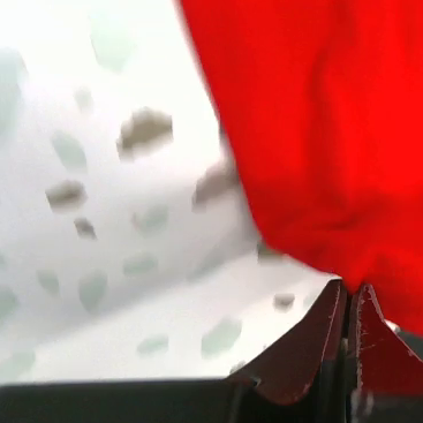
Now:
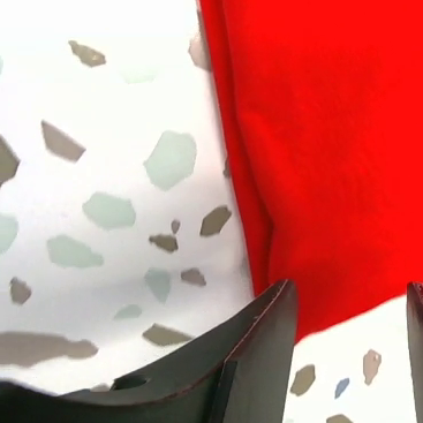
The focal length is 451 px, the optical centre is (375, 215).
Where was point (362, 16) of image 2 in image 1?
out of view
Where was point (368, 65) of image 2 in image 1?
out of view
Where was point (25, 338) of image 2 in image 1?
out of view
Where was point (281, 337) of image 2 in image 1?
on the gripper
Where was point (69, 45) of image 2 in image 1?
out of view
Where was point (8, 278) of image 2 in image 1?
out of view
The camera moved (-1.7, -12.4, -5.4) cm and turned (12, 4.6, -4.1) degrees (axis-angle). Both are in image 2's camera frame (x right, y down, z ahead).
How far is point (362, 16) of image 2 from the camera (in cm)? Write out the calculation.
Match in image 1: out of view, so can't triangulate
Depth: about 17.0 cm
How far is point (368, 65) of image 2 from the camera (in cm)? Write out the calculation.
Match in image 1: out of view, so can't triangulate
Depth: about 17.7 cm
